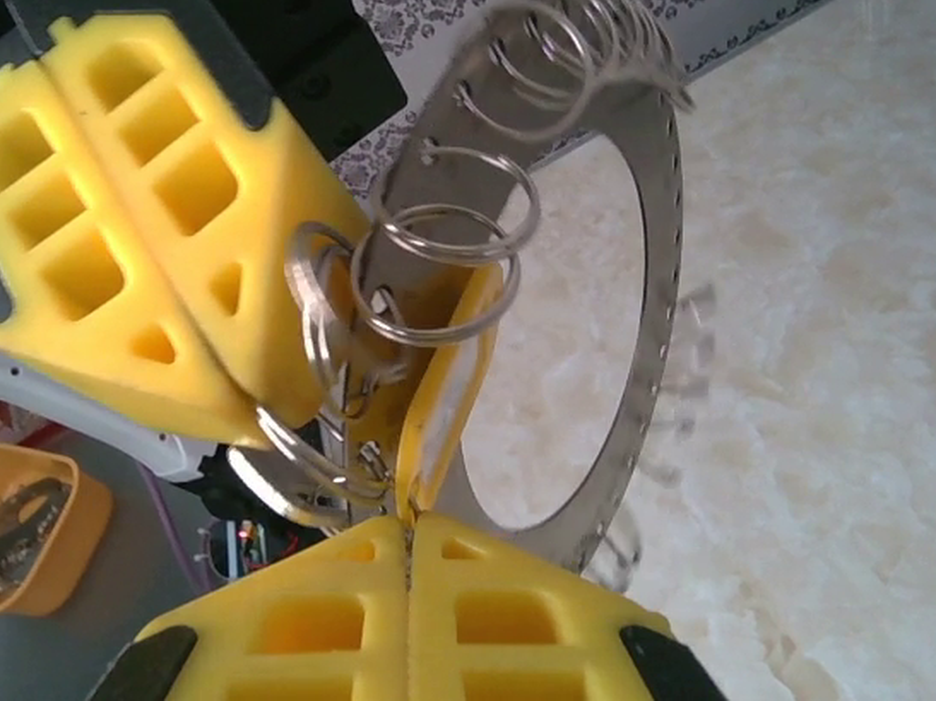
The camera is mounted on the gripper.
Distance from the end of the fingers to the key at (450,377), please.
2.8 cm
